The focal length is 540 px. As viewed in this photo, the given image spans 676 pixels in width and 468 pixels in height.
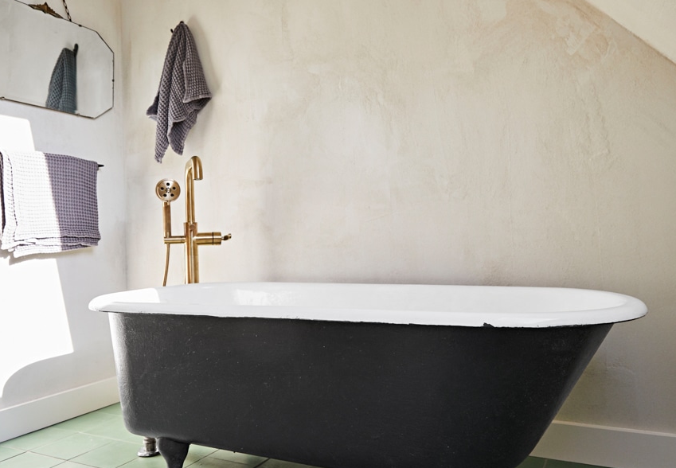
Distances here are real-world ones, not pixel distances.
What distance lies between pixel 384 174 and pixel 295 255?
0.54 metres

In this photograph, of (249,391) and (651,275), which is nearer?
(249,391)

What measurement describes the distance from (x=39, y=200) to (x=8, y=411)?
89 cm

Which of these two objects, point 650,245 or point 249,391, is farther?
point 650,245

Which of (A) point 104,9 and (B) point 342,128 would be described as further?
(A) point 104,9

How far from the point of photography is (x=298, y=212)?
7.87 ft

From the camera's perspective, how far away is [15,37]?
2.34 metres

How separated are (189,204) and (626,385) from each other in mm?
1812

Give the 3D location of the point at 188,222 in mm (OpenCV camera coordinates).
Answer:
(-648, -50, 2326)

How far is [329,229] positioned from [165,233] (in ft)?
2.35

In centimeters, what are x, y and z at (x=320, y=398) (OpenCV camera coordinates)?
(-4, 42, 137)

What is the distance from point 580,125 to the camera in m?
1.88

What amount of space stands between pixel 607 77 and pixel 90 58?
7.67 ft

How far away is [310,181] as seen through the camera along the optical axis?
93.8 inches

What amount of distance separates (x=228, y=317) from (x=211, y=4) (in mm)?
1847

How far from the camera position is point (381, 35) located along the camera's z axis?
2.24m

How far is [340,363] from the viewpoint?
1328 mm

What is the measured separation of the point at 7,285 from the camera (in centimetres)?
226

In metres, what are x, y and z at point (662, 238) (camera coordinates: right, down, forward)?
(1.07, 0.01, 1.77)

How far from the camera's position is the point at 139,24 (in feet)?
9.35

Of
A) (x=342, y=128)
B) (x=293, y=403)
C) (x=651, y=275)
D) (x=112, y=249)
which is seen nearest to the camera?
(x=293, y=403)

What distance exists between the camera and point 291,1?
2.44m

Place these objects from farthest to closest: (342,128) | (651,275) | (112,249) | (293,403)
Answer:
(112,249)
(342,128)
(651,275)
(293,403)
